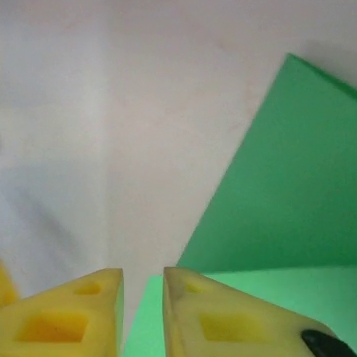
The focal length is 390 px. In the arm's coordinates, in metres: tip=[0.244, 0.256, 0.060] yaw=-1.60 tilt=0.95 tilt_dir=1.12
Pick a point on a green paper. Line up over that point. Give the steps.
Green paper: pixel (340, 197)
Going straight down, the gripper lands at: (272, 239)
Offset right in the image ≈ 0.020 m
Offset up in the image ≈ 0.019 m
Image right, in the arm's axes = (cos(yaw), sin(yaw)) = (cos(-1.60), sin(-1.60)) = (-0.029, -1.000)
Image up, in the arm's axes = (-sin(yaw), cos(yaw)) = (1.000, -0.029)
Move = offset right × image right + offset up × image up = 0.020 × (-0.029, -1.000) + 0.019 × (1.000, -0.029) = (0.018, -0.021) m
New position = tip + move = (0.244, 0.256) + (0.018, -0.021) = (0.262, 0.235) m
Distance to move = √(0.018² + (-0.021)²) = 0.028 m
Lined up already (within 0.02 m)? 0.028 ≥ 0.02, so no
